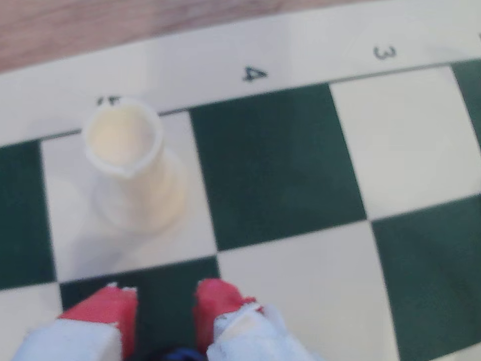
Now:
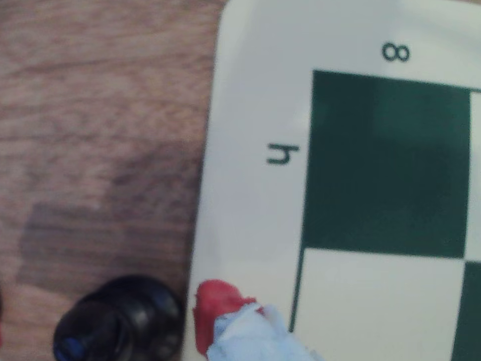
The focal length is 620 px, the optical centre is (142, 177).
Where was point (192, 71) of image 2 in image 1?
out of view
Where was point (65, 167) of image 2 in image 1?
out of view
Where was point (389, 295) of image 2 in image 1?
out of view
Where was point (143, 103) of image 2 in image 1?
out of view
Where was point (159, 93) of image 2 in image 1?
out of view
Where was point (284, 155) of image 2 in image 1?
out of view
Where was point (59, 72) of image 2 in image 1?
out of view
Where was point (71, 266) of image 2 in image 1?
out of view
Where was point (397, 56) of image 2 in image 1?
out of view
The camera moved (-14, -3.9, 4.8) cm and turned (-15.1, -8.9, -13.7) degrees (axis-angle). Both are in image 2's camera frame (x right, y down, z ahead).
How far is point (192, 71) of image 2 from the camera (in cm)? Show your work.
Same point in image 1: out of view, so can't triangulate
Depth ≈ 13.2 cm
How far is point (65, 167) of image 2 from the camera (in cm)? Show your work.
Same point in image 1: out of view, so can't triangulate
Depth ≈ 13.5 cm
